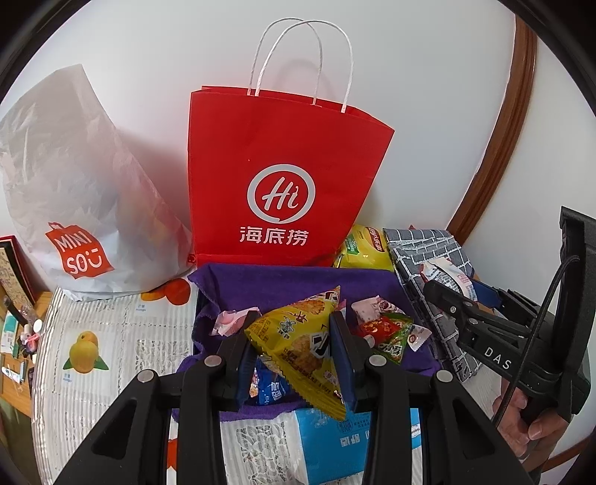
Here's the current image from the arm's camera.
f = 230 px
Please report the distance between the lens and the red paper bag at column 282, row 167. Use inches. About 9.7 in from the camera.
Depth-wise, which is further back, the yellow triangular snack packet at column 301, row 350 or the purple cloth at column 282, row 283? The purple cloth lies farther out.
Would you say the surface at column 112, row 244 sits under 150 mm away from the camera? no
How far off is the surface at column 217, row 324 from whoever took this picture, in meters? About 0.271 m.
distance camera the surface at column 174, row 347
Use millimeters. The camera is 255 mm from the surface at column 174, row 347.
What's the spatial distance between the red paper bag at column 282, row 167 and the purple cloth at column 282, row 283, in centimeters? Looks like 18.2 cm.
